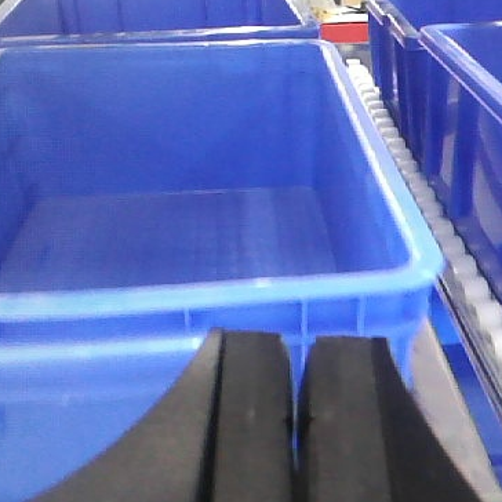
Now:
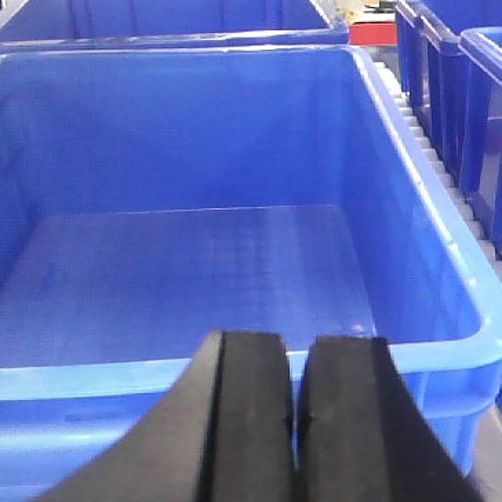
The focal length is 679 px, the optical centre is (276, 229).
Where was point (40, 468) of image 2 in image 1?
[52, 378]
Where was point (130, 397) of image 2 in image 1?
[124, 319]
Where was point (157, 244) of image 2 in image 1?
[145, 223]
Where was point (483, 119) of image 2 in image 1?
[441, 109]
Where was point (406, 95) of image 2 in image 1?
[378, 90]
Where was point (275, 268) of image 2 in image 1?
[252, 243]
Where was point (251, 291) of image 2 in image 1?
[231, 263]
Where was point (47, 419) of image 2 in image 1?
[57, 338]
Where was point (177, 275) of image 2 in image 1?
[163, 250]
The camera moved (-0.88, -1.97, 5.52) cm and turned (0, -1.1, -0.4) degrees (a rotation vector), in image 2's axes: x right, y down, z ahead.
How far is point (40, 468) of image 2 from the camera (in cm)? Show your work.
Match in image 1: (52, 378)
Lens distortion: small
With the camera's turn undone = (52, 378) rotated by (0, 1.1, 0.4) degrees = (65, 376)
Disparity in y = 376 − 468 = -92 px
Pixels from centre = 376 − 229 = 147 px
Depth = (focal length × move down − pixels from centre × move ahead) ÷ disparity = (679 × (-1.97) − 147 × 5.52) ÷ (-92) = (-1337.63 − 811.44) ÷ (-92) = -2149.07 ÷ (-92) = 23.4 cm
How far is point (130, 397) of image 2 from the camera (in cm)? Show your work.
Match in image 1: (124, 319)
Lens distortion: small
With the camera's turn undone = (124, 319) rotated by (0, 1.1, 0.4) degrees = (137, 318)
Disparity in y = 318 − 397 = -79 px
Pixels from centre = 318 − 229 = 89 px
Depth = (focal length × move down − pixels from centre × move ahead) ÷ disparity = (679 × (-1.97) − 89 × 5.52) ÷ (-79) = (-1337.63 − 491.28) ÷ (-79) = -1828.91 ÷ (-79) = 23.2 cm
